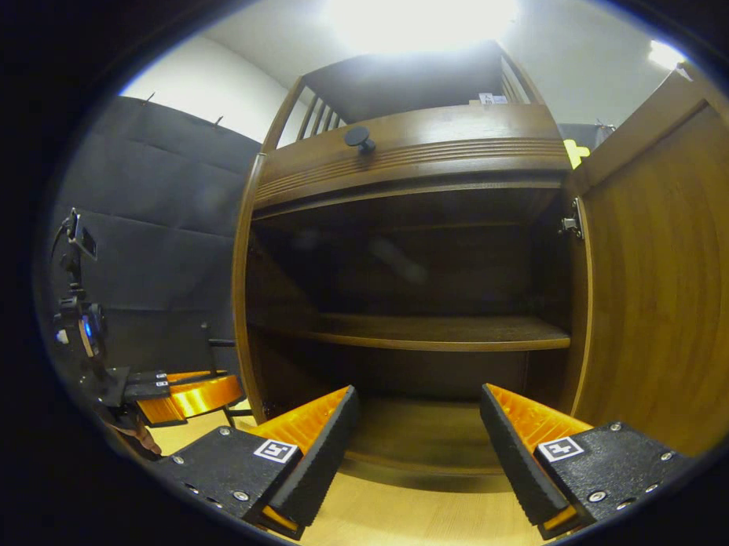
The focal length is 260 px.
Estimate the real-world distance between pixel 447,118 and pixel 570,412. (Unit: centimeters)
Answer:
About 47.0 centimeters.
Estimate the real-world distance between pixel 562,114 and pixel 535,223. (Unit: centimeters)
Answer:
About 114.0 centimeters.
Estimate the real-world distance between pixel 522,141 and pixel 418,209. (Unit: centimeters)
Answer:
About 21.2 centimeters.
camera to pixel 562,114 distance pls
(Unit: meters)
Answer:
About 0.753 meters.
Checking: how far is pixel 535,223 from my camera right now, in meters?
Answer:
About 0.401 meters.
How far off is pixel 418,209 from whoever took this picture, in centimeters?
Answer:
About 40.5 centimeters.
